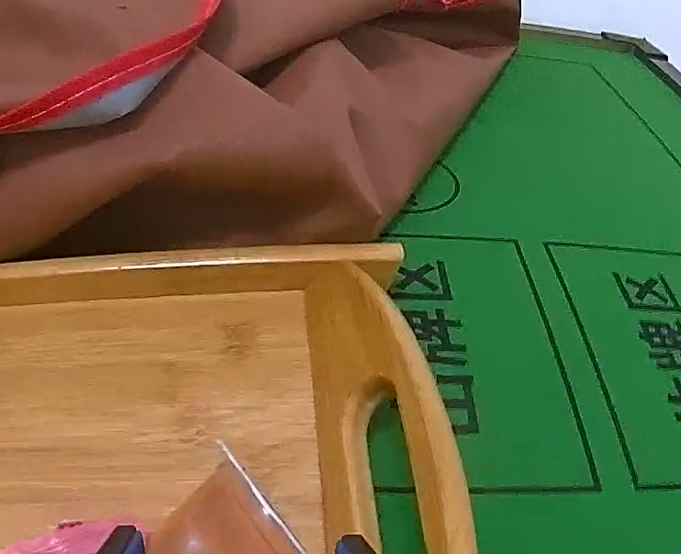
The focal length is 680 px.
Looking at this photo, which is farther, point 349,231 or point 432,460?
point 349,231

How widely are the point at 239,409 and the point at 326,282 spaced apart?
0.070 metres

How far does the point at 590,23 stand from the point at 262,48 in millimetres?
512

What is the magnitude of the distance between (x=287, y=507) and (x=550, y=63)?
0.525 m

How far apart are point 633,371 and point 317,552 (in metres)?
0.169

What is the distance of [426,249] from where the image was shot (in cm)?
34.6

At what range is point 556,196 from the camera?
0.400m

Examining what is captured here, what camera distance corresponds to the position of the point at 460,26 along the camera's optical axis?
1.838ft

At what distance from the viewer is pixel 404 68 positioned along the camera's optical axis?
451 millimetres

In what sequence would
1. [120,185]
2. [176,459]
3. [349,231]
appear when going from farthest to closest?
[349,231], [120,185], [176,459]

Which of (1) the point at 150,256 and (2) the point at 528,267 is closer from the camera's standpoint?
(1) the point at 150,256

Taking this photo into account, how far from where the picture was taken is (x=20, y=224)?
274 mm

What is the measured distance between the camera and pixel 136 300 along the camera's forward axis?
285mm

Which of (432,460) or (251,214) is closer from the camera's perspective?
(432,460)

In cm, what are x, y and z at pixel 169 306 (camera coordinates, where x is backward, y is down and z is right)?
(-28.3, 1.2, -7.2)

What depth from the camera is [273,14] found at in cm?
35.4

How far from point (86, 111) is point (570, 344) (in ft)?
0.746

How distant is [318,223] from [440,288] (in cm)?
7.0

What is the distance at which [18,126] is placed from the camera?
24.9cm

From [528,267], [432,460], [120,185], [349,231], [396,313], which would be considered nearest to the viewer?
[432,460]

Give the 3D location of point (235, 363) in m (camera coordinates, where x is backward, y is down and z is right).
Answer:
(-0.260, 0.033, -0.040)

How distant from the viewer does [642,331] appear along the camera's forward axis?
306 mm

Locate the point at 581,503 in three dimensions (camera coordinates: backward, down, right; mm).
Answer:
(-227, 78, 89)
